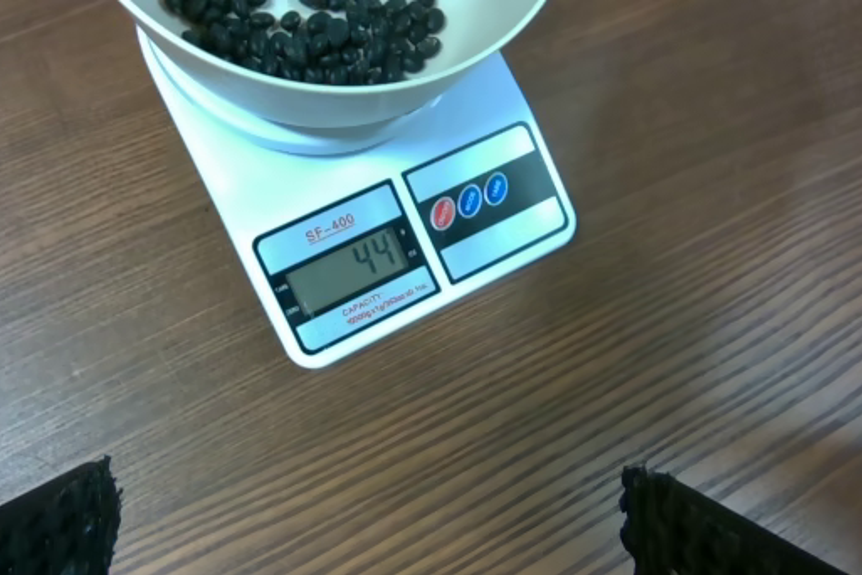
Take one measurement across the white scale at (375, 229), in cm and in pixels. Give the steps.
Physical size ≈ 14.9 cm
Edges: (217, 207), (506, 67)
Size in pixels = √((506 - 217)² + (207 - 67)²) = 321 px
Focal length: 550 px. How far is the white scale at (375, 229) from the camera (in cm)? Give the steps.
Depth = focal length · physical size / size in pixels = 550 · 14.9 / 321 = 25.5 cm
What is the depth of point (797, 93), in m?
0.317
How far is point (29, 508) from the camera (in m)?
0.074
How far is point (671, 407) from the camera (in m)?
0.281
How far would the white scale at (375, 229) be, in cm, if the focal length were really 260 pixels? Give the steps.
Depth = focal length · physical size / size in pixels = 260 · 14.9 / 321 = 12.1 cm
